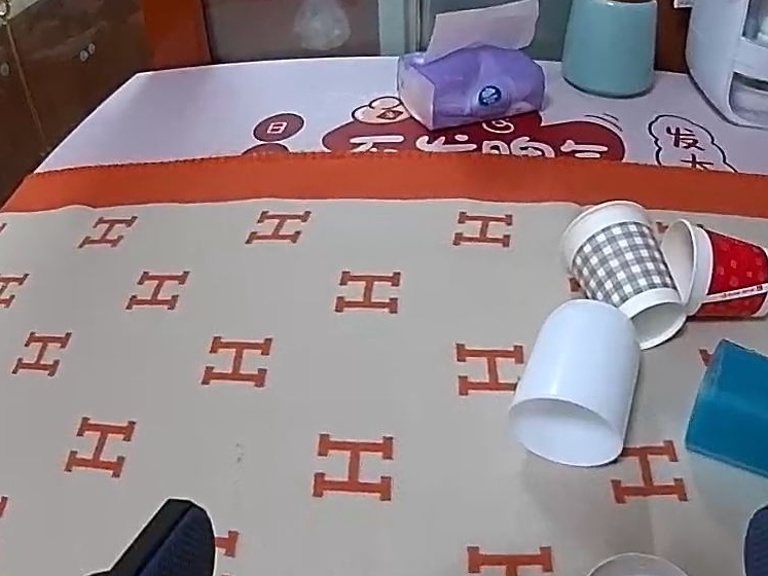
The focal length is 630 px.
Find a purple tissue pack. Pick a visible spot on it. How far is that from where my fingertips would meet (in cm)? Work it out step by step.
Where the fingertips would meet: at (470, 494), depth ≈ 13.1 cm
Purple tissue pack: at (477, 83), depth ≈ 62.4 cm
Ahead = object depth − fingertip depth = 62.4 − 13.1 = 49.3 cm
Right of the fingertips ≈ 0.6 cm
Down from the fingertips ≈ -28.9 cm
Distance = √(ahead² + right² + down²) = √(49.3² + 0.6² + (-28.9)²) = 57.1 cm
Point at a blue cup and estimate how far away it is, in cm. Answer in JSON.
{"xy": [763, 418], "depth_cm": 33.3}
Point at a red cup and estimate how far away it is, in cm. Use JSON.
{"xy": [729, 278], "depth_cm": 41.4}
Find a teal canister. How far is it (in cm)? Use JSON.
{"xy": [609, 50], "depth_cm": 67.1}
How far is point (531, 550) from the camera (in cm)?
32.9
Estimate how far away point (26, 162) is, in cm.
112.1
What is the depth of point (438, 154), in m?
0.603
